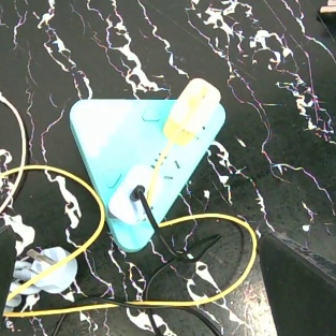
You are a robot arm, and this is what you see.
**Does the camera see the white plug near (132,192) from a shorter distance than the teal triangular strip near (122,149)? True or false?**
True

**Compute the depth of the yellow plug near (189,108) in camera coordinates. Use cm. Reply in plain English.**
The z-distance from the camera to the yellow plug near (189,108) is 31.8 cm.

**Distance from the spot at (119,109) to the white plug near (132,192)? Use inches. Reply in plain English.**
The spot at (119,109) lies at a distance from the white plug near (132,192) of about 3.7 in.

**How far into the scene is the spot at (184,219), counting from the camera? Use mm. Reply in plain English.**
Looking through the camera, the spot at (184,219) is about 362 mm away.

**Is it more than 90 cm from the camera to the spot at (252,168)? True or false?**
False

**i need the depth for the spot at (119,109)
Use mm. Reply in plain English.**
Along the camera's viewing axis, the spot at (119,109) is 356 mm out.

